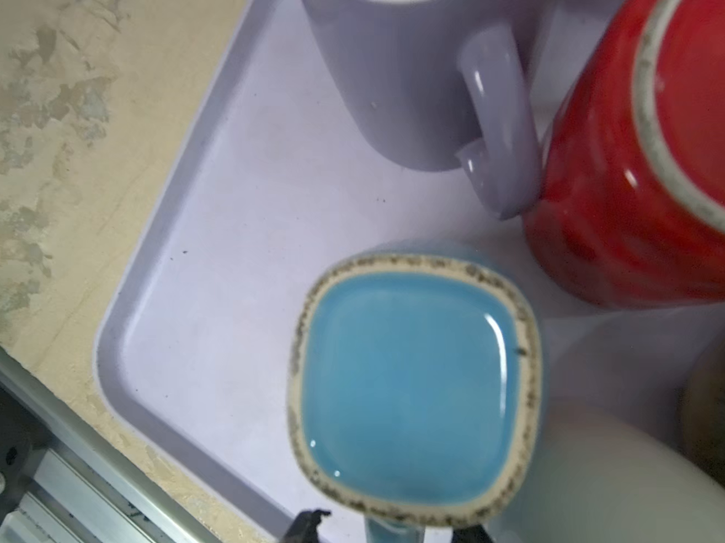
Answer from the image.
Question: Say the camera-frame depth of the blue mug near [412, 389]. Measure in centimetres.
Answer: 7.4

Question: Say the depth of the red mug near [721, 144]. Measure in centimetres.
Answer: 7.9

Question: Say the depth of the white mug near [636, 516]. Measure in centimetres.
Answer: 8.3

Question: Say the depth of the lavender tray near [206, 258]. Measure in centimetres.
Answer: 19.5

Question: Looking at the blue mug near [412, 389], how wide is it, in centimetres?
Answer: 5.0

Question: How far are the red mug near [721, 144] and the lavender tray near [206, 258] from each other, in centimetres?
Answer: 20.2

